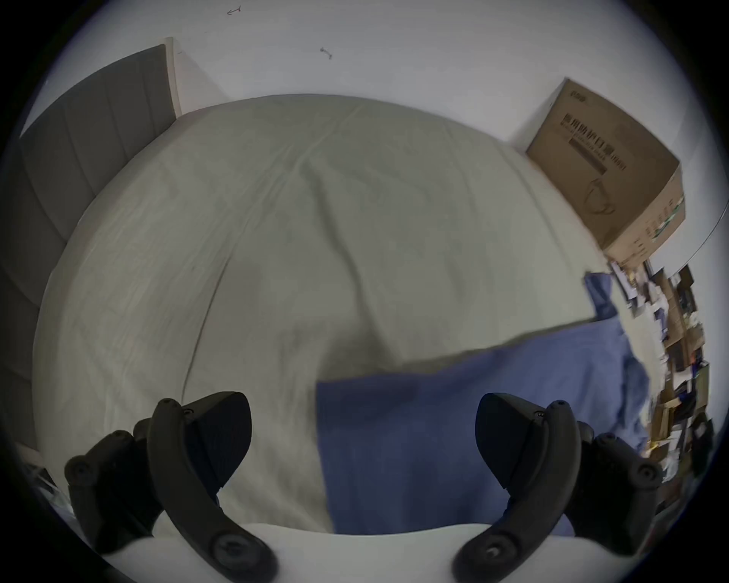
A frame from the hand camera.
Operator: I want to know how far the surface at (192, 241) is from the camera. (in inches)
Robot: About 7.2 in.
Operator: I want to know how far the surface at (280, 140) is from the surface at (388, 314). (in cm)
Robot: 35.9 cm
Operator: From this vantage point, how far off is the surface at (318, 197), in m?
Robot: Looks like 0.237 m.
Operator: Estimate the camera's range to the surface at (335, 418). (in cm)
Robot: Maybe 13.4 cm.
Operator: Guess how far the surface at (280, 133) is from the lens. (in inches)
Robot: Looks like 12.7 in.
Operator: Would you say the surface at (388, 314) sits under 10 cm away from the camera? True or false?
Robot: False
